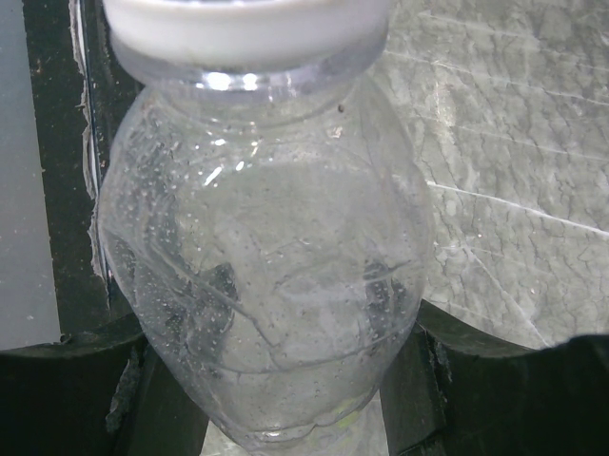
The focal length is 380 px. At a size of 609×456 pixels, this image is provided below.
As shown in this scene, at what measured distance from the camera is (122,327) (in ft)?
0.280

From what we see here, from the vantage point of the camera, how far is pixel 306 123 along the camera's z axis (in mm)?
273

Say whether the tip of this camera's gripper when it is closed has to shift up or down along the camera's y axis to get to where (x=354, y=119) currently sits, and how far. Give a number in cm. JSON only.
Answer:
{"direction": "up", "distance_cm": 9.4}

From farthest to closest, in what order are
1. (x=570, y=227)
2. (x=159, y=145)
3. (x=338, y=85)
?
(x=159, y=145) > (x=338, y=85) > (x=570, y=227)

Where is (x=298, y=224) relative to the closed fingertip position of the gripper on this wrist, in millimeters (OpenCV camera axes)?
(-4, -20, 126)

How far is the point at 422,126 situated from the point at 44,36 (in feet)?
1.035

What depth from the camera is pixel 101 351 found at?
2.52 inches

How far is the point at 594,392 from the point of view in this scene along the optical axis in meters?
0.032

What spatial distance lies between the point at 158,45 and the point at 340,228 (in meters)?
0.195

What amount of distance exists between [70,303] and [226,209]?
160 millimetres

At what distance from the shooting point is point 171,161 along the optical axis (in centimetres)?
29.2

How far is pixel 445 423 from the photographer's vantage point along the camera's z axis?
0.205ft

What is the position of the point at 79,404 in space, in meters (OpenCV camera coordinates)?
(-0.036, 0.027, 0.057)

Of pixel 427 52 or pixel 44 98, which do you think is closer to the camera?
pixel 427 52

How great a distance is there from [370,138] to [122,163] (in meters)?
0.198

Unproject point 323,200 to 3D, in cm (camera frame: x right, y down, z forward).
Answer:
(0.8, -1.8, 27.0)

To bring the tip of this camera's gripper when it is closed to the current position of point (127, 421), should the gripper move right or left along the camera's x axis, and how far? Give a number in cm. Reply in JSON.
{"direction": "left", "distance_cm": 2.9}

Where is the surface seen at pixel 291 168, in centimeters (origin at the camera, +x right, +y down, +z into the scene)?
(-1.5, -4.2, 27.4)

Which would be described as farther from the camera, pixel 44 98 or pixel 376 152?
pixel 44 98

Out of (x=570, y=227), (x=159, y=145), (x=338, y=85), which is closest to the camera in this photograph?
(x=570, y=227)

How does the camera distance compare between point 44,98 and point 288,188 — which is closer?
point 288,188

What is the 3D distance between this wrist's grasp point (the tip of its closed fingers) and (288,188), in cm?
13.4

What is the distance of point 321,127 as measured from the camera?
0.271 metres

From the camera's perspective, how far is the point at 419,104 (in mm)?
249

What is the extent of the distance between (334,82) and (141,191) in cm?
17.3

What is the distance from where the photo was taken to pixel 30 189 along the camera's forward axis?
0.317 metres

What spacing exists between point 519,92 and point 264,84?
173mm
